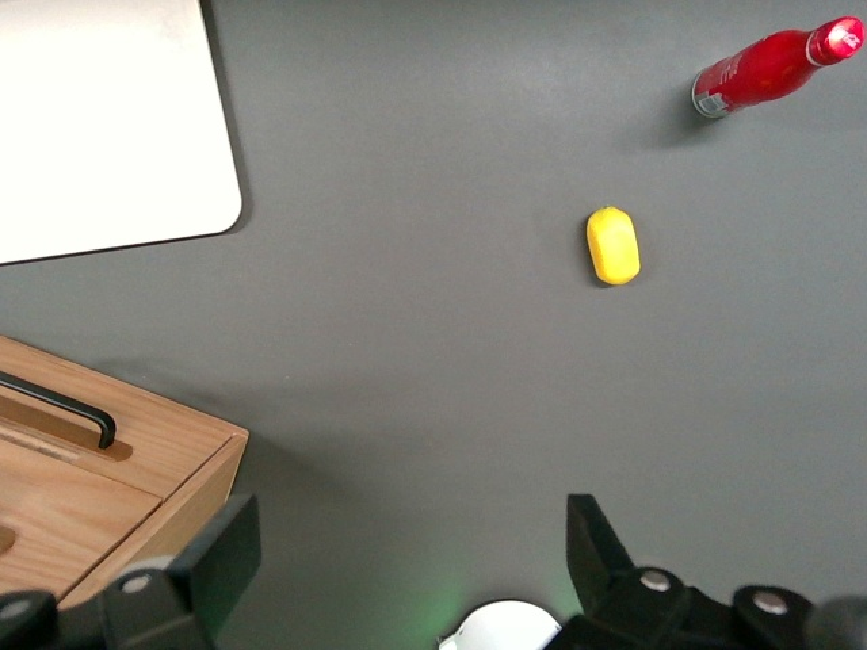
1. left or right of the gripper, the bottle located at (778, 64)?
Right
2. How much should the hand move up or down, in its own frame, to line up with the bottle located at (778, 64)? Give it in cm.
22.3 cm up
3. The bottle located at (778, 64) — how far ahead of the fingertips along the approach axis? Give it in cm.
27.9 cm
